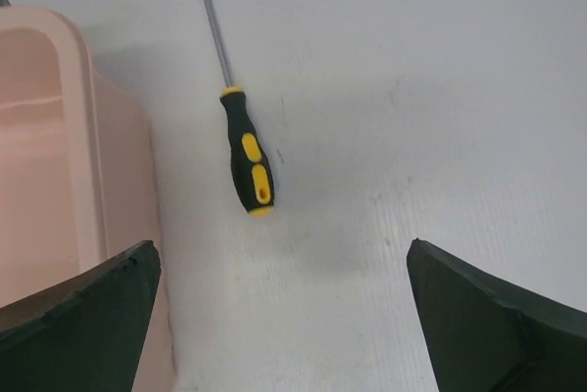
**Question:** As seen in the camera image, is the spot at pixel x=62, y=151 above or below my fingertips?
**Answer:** above

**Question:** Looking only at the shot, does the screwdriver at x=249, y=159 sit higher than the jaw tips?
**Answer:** yes

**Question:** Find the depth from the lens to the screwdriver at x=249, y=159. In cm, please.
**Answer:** 32.1

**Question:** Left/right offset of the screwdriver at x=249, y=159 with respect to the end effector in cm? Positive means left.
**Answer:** +2.9

